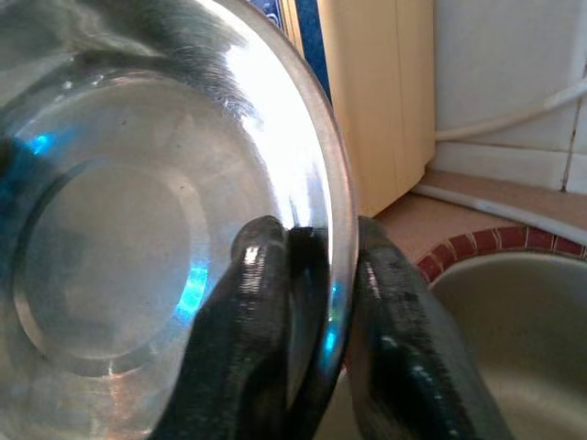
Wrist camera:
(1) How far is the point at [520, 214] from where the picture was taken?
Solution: 292 mm.
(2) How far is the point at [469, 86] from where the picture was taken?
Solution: 349 mm.
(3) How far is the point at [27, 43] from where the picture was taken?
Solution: 129 mm.
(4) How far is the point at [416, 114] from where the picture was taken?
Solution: 323 mm.
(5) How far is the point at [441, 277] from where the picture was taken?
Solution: 275 mm.
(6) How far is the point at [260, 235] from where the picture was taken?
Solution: 78 mm.
